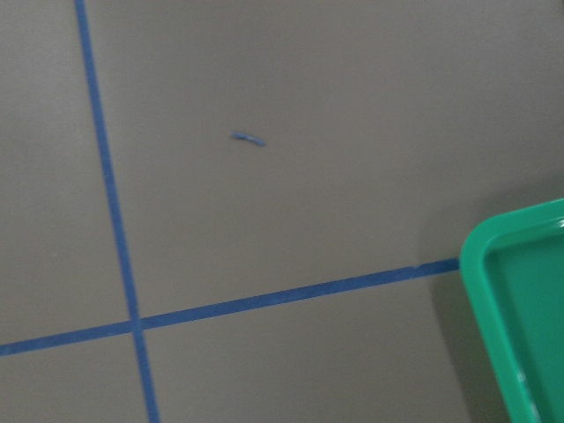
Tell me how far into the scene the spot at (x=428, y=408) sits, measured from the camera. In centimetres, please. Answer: 31.0
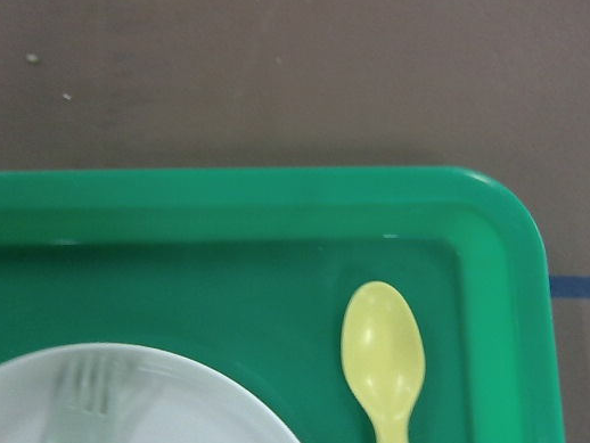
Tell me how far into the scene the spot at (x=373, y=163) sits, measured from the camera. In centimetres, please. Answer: 25.6
